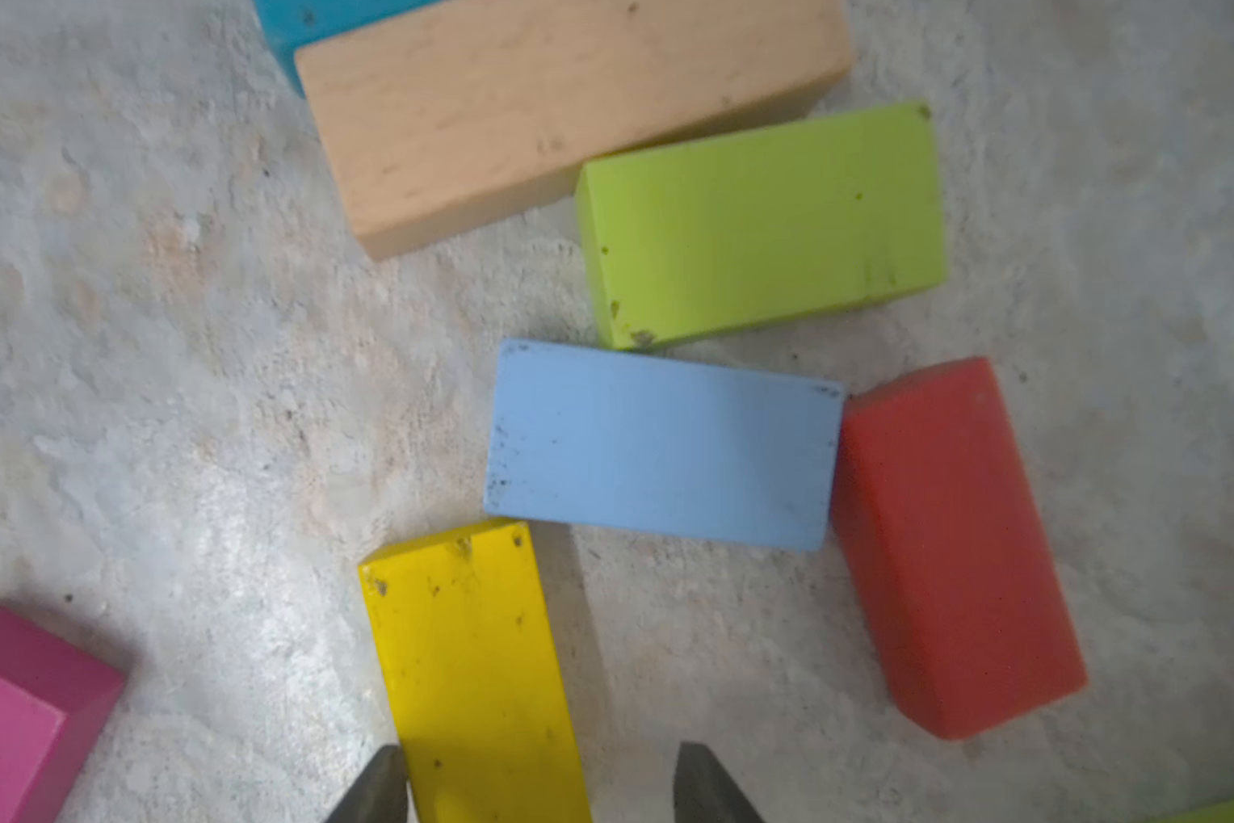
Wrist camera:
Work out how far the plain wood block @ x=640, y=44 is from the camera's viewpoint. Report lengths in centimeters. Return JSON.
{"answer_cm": 9.2}
